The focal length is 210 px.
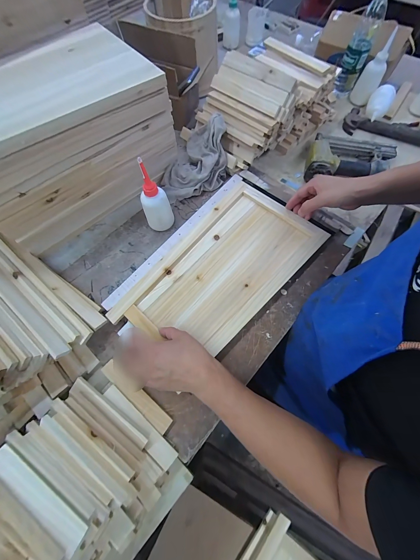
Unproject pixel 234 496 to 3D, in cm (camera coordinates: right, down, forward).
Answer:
(7.5, 65.7, 65.0)

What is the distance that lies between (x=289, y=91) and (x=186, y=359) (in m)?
0.612

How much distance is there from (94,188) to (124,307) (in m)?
0.279

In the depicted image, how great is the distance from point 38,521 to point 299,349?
0.420 meters

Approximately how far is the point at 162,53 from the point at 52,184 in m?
0.538

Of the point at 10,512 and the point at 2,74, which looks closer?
the point at 10,512

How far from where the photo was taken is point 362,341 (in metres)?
0.228

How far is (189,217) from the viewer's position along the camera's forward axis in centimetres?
53.3

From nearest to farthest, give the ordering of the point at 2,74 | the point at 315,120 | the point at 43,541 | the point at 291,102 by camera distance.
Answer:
the point at 43,541 → the point at 2,74 → the point at 291,102 → the point at 315,120

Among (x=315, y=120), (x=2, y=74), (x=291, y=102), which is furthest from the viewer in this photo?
(x=315, y=120)

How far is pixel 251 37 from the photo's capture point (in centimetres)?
83.4

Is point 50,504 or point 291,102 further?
point 291,102

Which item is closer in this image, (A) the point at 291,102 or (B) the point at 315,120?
(A) the point at 291,102

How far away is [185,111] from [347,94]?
0.540 m

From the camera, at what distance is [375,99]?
2.004ft

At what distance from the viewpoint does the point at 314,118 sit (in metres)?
0.608

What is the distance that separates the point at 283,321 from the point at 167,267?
0.872ft

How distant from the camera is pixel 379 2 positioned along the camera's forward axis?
1.737 ft

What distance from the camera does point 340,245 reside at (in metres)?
0.491

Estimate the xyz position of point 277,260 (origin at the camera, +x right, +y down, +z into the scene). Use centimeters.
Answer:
(15.0, -4.2, 47.1)

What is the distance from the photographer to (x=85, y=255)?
0.498 metres

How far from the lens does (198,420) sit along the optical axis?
0.364 metres

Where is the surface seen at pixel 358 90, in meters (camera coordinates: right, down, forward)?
(0.464, -0.589, 0.665)
